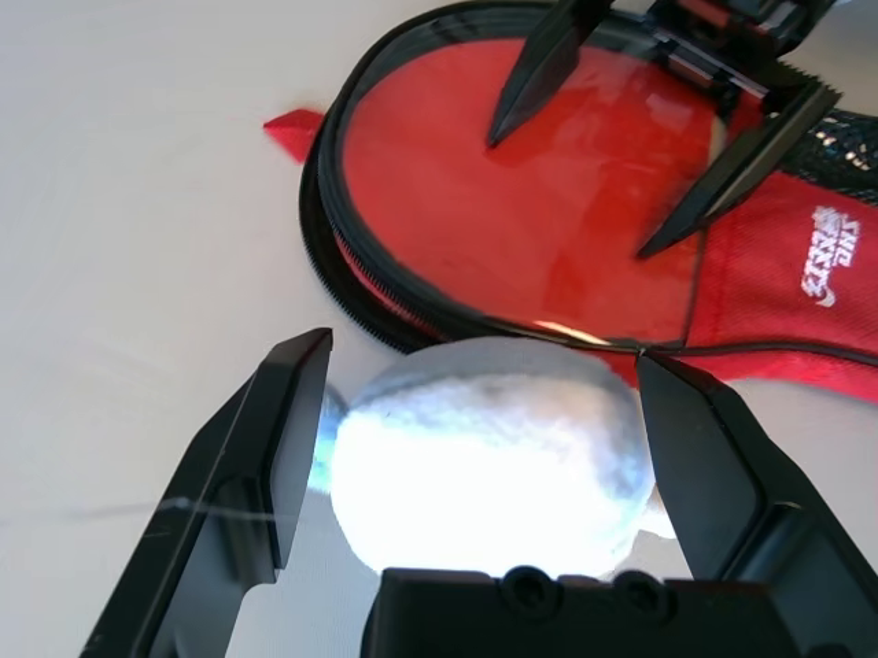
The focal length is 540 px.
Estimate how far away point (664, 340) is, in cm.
19.4
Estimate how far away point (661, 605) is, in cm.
5.9
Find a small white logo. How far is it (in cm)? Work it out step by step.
Position in the image: (833, 239)
Endpoints: (809, 254), (852, 261)
Span in the image = √((852 - 809)² + (261 - 254)²) = 44 px
True span ≈ 1.5 cm
Depth = focal length · true span / span in the image = 540 · 1.5 / 44 = 18.4 cm
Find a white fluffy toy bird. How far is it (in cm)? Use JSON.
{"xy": [491, 455], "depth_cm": 12.3}
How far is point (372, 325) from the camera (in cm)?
21.2
